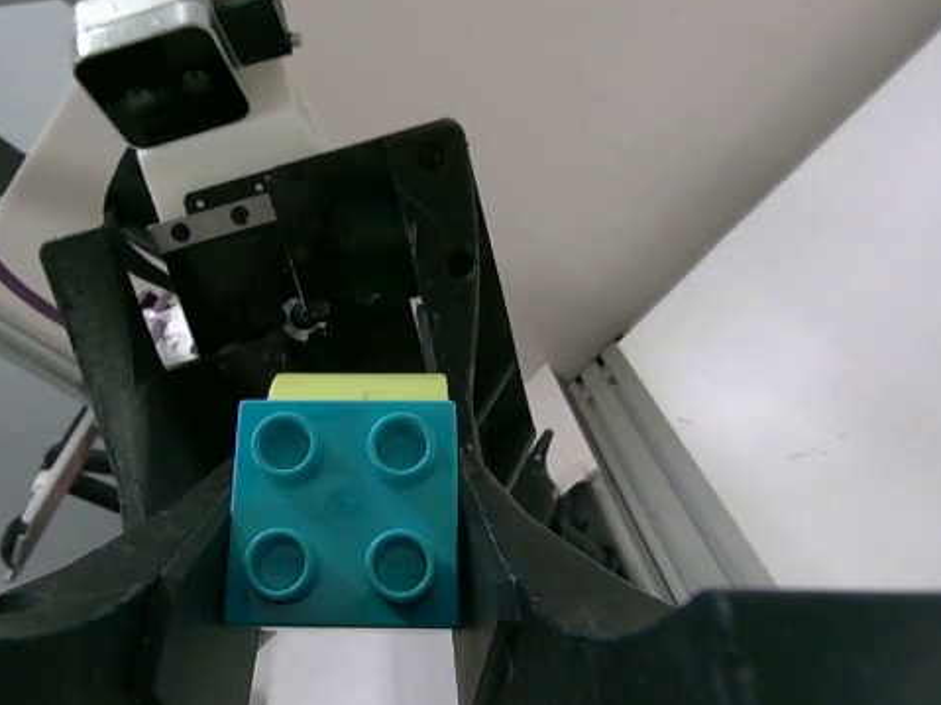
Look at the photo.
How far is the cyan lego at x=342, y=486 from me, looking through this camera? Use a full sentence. Looking through the camera, the cyan lego at x=342, y=486 is about 108mm away.
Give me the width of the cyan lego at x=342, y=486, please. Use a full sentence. Width-wise, the cyan lego at x=342, y=486 comes in at 32mm.
